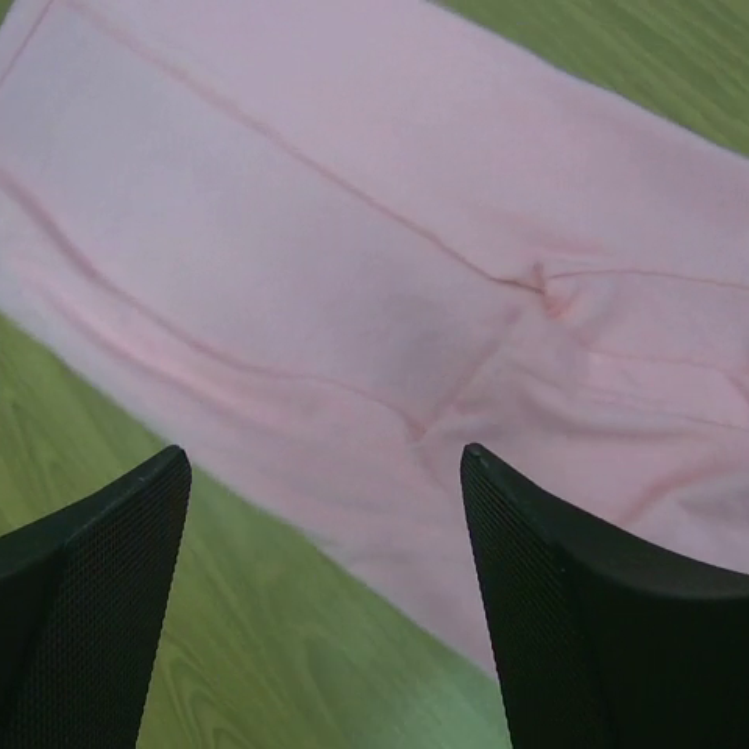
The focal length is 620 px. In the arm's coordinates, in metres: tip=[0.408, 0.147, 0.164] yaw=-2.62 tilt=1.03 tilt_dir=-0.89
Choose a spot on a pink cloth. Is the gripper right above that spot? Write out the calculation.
Pink cloth: at (350, 242)
Where the gripper would land: (414, 459)
Error right in the image: about -0.029 m
Error up in the image: about 0.109 m
Image right, in the arm's axes = (cos(yaw), sin(yaw)) = (cos(-2.62), sin(-2.62)) = (-0.867, -0.498)
Image up, in the arm's axes = (-sin(yaw), cos(yaw)) = (0.498, -0.867)
Move = error right * image right + error up * image up = -0.029 * (-0.867, -0.498) + 0.109 * (0.498, -0.867) = (0.079, -0.080) m
Goal = tip + move = (0.408, 0.147) + (0.079, -0.080) = (0.487, 0.067) m
Length of the move = sqrt(0.079^2 + (-0.080)^2) = 0.112 m
Lined up (within 0.02 m)? 0.112 >= 0.02, so no
